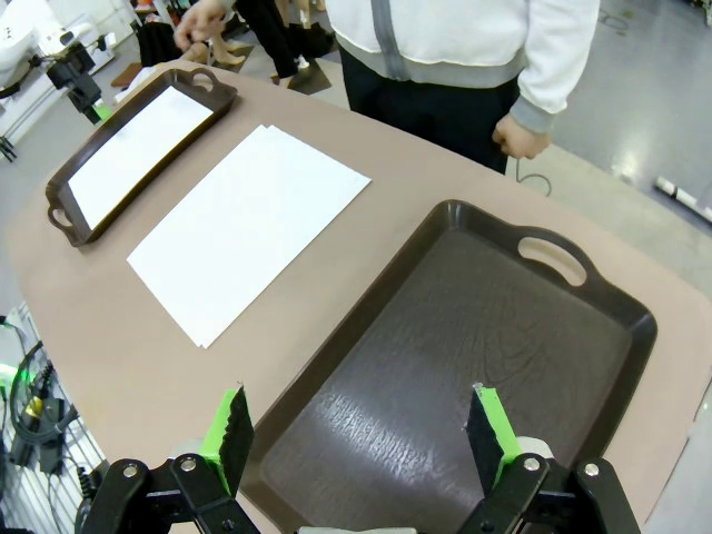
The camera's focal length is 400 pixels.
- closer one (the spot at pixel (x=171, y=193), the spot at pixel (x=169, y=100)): spot at pixel (x=171, y=193)
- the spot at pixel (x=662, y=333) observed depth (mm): 357
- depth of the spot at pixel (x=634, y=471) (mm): 301
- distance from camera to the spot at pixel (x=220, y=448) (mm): 106
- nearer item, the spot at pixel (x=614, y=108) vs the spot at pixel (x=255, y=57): spot at pixel (x=614, y=108)
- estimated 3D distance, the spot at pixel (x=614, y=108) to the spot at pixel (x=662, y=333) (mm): 1991
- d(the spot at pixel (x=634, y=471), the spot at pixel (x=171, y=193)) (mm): 716
